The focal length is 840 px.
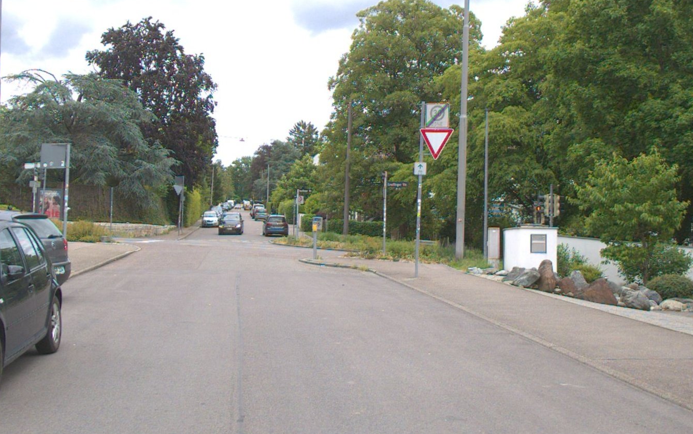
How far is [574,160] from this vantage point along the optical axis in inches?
1227

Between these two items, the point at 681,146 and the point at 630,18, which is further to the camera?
the point at 630,18

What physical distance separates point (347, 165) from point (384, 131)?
374 cm

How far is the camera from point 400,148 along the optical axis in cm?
5543

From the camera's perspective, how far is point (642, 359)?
934 centimetres

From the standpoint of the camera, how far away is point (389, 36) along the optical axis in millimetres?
59565

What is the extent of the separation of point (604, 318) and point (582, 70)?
2061 centimetres

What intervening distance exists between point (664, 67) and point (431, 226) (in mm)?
29186

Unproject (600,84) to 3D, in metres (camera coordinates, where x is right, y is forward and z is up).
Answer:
(9.47, 31.57, 4.72)

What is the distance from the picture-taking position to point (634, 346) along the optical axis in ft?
33.4

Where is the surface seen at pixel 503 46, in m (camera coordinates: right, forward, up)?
(8.63, 46.33, 8.96)

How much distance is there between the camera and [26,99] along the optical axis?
5046 cm

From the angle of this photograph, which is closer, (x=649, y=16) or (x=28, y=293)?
(x=28, y=293)

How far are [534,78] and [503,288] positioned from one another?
29871 mm

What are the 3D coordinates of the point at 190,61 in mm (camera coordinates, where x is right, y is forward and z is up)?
(-13554, 72187, 12857)

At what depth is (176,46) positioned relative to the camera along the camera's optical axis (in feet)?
242

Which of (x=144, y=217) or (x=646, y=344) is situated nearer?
(x=646, y=344)

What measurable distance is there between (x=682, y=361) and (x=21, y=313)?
22.3 ft

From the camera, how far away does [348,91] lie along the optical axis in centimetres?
5899

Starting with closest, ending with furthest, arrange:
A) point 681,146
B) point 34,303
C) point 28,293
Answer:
point 28,293, point 34,303, point 681,146

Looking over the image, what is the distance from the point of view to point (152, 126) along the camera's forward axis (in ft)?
228

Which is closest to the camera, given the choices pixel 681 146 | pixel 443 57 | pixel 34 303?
pixel 34 303

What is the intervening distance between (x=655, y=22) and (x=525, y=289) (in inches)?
636
